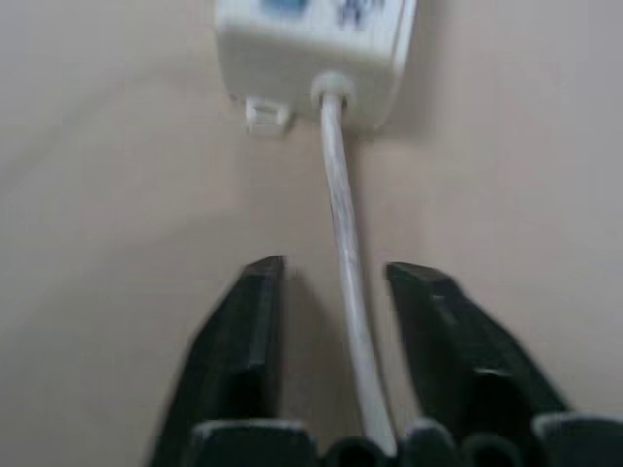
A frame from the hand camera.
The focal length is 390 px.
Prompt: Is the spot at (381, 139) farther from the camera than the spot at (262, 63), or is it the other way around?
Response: spot at (381, 139)

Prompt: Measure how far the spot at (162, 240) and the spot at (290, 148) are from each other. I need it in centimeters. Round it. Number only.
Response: 5

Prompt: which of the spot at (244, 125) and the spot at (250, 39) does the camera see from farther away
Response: spot at (244, 125)

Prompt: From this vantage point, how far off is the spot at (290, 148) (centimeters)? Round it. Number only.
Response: 14

